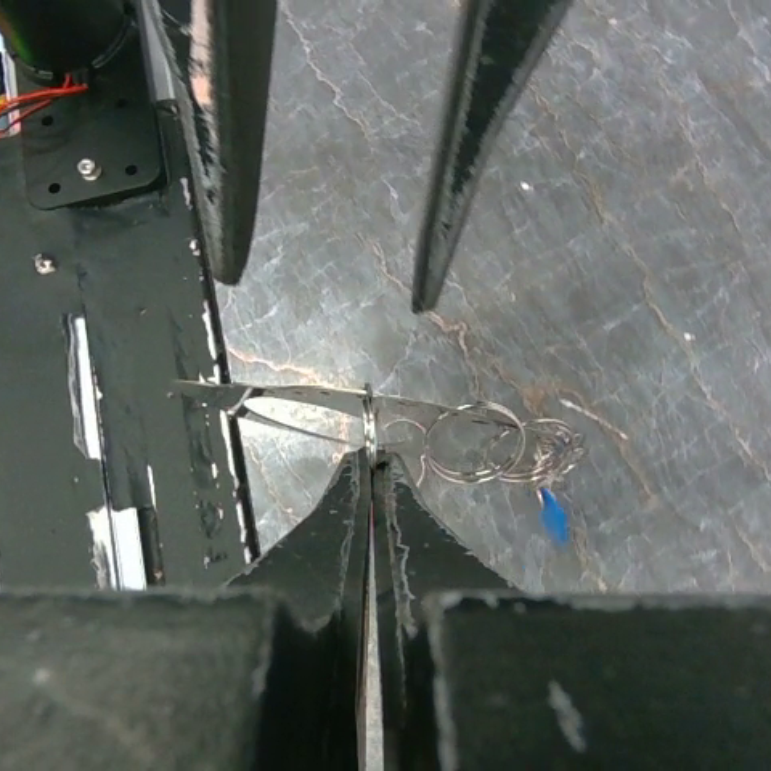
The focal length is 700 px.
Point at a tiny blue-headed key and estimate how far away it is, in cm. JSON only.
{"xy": [551, 513], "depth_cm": 30.3}
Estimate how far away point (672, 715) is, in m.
0.030
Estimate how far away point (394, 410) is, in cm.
31.8
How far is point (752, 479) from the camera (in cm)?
30.1
